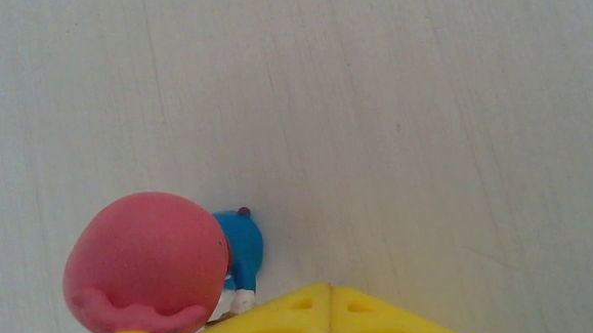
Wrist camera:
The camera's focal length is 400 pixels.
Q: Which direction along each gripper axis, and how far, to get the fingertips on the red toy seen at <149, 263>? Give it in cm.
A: 3.1 centimeters left, 2.5 centimeters up and 1.6 centimeters back to reach the red toy seen at <149, 263>.
